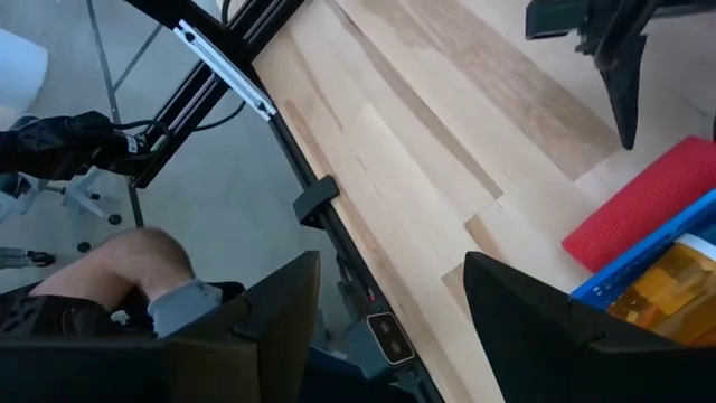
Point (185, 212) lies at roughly 208 cm from the camera.
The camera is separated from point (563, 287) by 27 cm.
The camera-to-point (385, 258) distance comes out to 36 cm.
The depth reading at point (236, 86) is 47 cm.
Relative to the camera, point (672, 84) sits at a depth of 26 cm.
